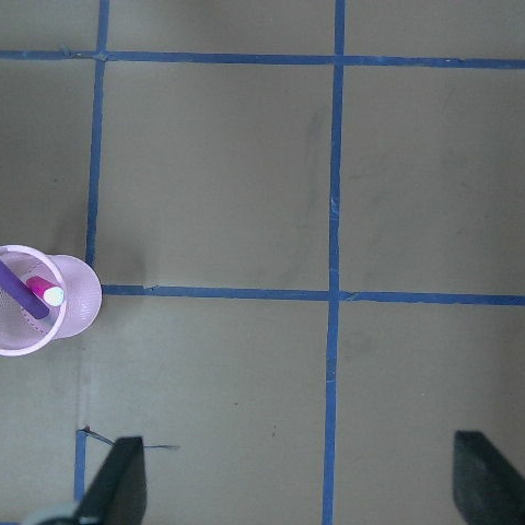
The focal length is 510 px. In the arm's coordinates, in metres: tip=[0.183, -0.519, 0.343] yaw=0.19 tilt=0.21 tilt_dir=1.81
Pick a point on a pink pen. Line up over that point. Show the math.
Pink pen: pixel (43, 289)
Spot straight below the gripper: (276, 355)
Offset right in the picture ≈ -0.201 m
Offset up in the picture ≈ 0.068 m
Picture right, in the arm's axes = (cos(yaw), sin(yaw)) = (cos(0.19), sin(0.19)) = (0.982, 0.189)
Picture up, in the arm's axes = (-sin(yaw), cos(yaw)) = (-0.189, 0.982)
Move = offset right × picture right + offset up × picture up = -0.201 × (0.982, 0.189) + 0.068 × (-0.189, 0.982) = (-0.210, 0.029) m
New position = tip + move = (0.183, -0.519) + (-0.210, 0.029) = (-0.027, -0.490) m
Length of the move = √((-0.210)² + 0.029²) = 0.212 m
Lined up already (within 0.02 m)? 0.212 ≥ 0.02, so no
